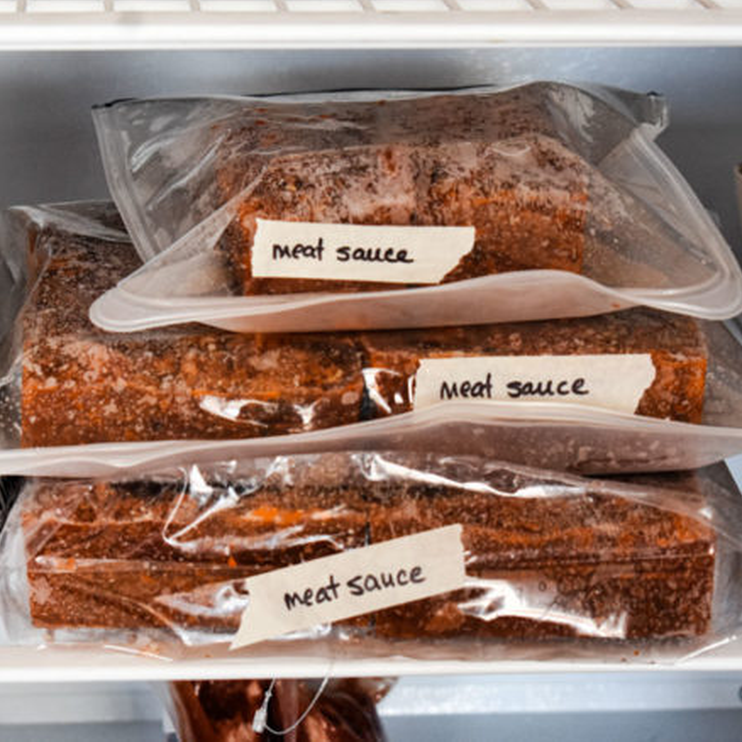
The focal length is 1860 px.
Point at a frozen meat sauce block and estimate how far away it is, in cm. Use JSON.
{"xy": [290, 524], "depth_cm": 62.1}
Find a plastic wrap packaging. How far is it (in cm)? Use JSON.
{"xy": [305, 380], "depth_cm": 62.4}
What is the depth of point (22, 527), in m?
0.625
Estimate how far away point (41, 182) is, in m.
0.808
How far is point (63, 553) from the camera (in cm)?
62.2
